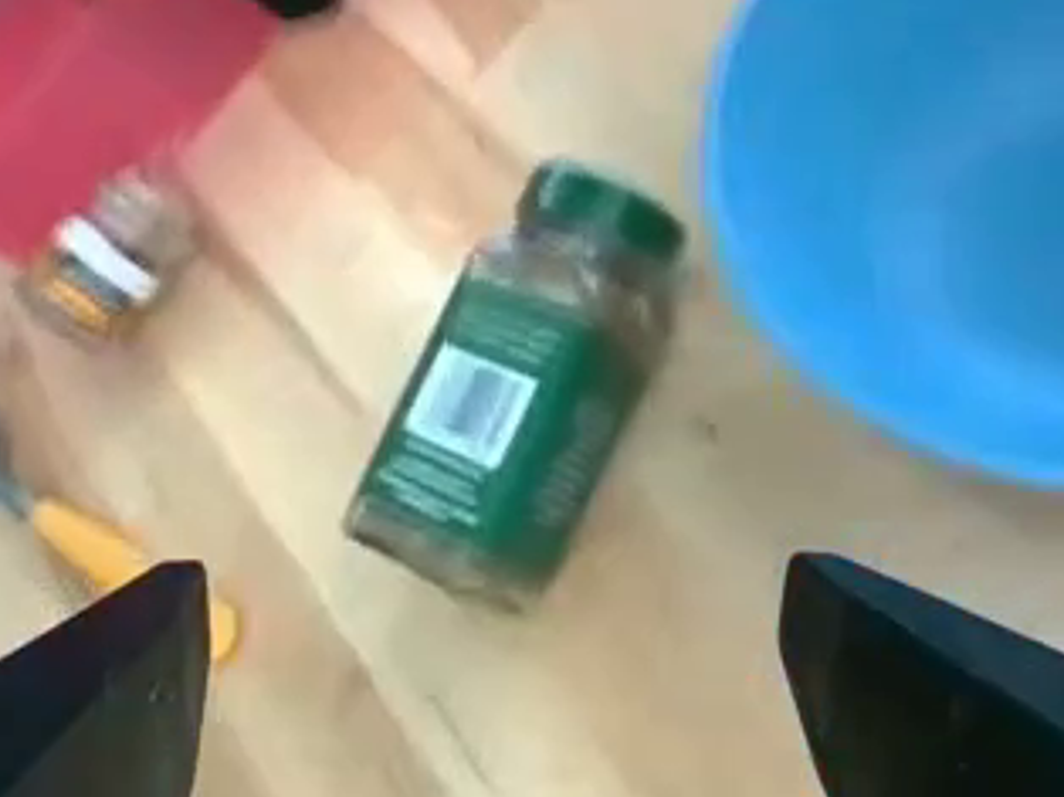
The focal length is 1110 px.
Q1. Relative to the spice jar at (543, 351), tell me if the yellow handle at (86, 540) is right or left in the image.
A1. left

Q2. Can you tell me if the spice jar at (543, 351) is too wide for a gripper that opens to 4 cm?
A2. yes

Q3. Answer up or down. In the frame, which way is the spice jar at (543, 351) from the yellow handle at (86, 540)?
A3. up

